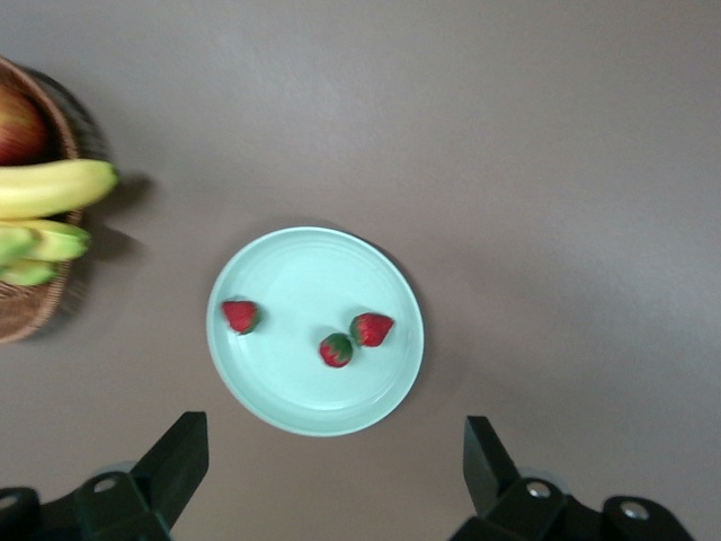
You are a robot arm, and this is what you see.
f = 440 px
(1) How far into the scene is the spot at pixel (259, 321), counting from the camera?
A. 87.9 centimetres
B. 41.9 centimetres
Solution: B.
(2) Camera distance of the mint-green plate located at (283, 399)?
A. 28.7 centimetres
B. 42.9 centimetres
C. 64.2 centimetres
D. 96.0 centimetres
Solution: B.
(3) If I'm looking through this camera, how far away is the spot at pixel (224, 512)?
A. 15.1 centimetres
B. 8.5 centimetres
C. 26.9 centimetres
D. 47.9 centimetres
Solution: D.
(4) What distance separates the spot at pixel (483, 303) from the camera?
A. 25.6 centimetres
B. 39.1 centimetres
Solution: B.
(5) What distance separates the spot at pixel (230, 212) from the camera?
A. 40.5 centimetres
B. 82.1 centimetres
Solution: A.
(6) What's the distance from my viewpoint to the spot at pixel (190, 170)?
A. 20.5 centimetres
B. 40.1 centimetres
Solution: B.
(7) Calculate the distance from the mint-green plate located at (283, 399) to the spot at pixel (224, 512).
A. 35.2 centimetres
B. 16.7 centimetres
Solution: B.
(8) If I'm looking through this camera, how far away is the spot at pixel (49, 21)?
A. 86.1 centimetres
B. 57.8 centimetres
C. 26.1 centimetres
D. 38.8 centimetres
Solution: D.
